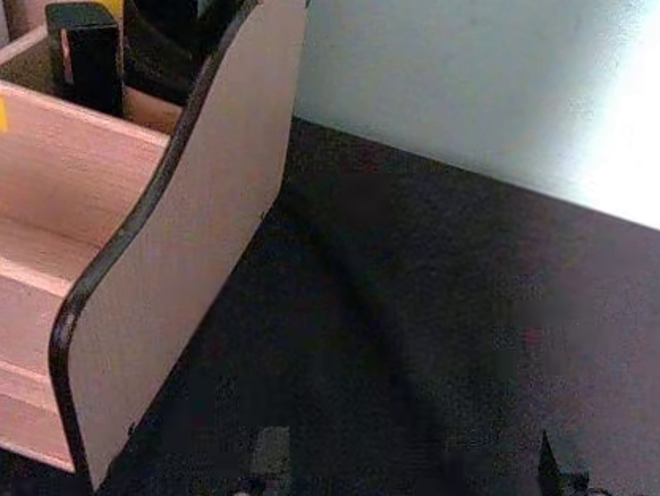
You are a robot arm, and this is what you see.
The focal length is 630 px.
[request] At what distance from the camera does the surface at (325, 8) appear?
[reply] 38.3 centimeters
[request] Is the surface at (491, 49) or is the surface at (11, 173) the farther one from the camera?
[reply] the surface at (491, 49)
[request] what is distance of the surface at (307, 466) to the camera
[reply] 24.5 centimeters
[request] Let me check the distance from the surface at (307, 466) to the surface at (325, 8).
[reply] 27.0 centimeters
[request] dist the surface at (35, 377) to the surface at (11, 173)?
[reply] 7.7 centimeters
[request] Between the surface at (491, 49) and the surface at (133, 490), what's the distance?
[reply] 30.5 centimeters
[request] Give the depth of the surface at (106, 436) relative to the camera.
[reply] 22.1 centimeters
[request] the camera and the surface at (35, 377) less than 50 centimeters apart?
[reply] yes
